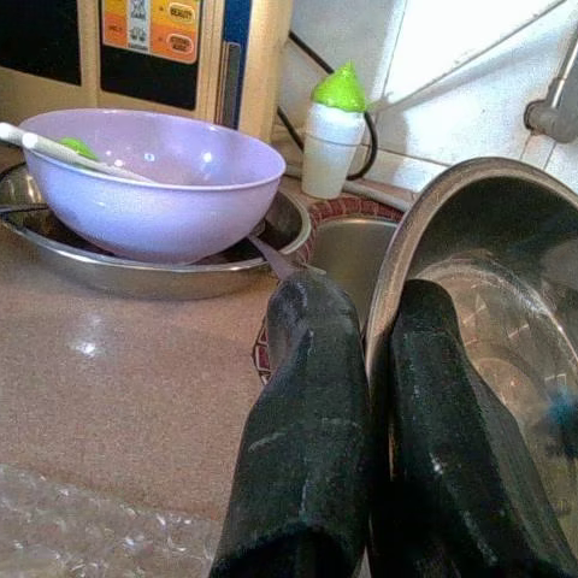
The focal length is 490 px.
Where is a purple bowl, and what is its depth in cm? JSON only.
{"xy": [218, 175], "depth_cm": 32.3}
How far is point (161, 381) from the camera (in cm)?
20.1
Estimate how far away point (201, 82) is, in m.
0.346
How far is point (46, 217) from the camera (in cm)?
25.7
